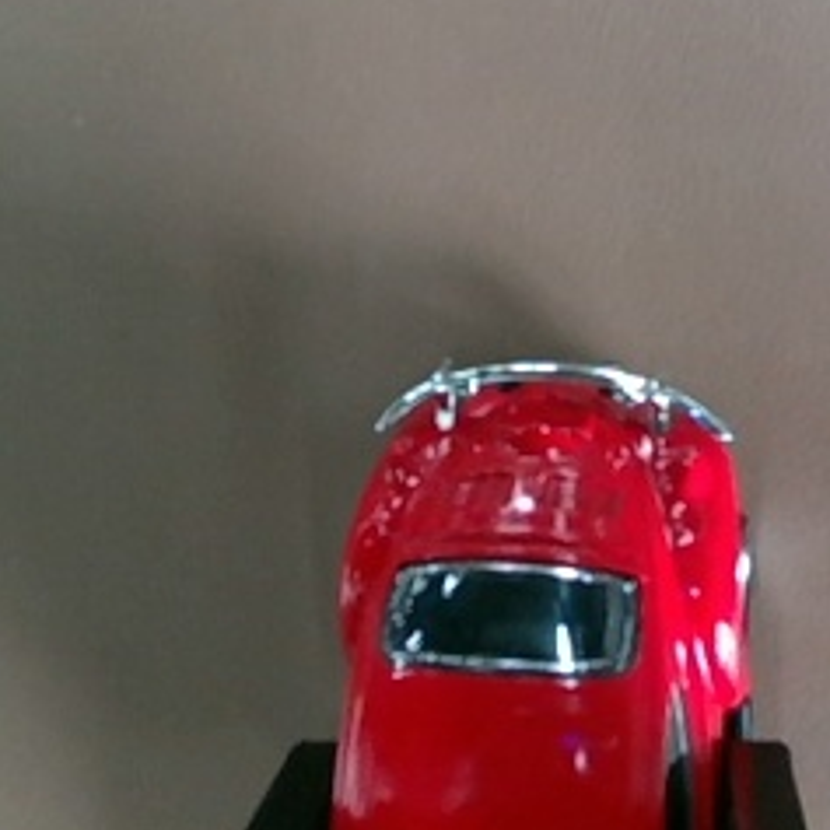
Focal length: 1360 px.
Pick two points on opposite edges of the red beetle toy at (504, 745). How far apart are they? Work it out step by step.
Actual span ≈ 3.9 cm
Opposite edges: (341, 745), (723, 745)
Span in pixels = 723 − 341 = 382 px
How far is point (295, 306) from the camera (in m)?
0.164
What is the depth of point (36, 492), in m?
0.175
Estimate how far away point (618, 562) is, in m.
0.129
